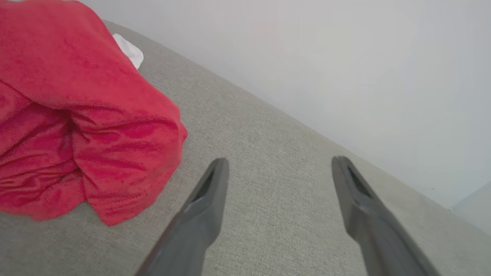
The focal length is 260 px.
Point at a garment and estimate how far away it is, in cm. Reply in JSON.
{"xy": [51, 106], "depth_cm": 13.8}
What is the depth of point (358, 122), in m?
0.637
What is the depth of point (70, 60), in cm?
14.2
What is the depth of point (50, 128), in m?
0.157
